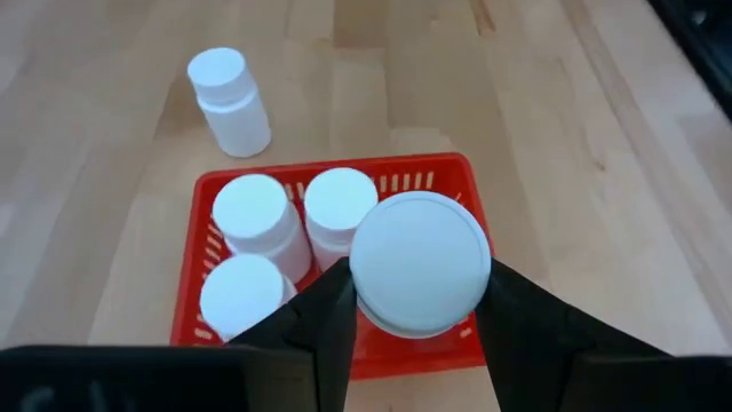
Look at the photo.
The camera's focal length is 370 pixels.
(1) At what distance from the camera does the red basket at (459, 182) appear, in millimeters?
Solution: 206
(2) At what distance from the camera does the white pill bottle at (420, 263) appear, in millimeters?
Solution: 89
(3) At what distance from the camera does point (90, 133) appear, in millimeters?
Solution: 281
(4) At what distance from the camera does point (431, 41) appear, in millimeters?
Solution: 337
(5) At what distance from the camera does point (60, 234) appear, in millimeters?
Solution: 240
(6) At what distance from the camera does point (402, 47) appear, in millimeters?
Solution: 333
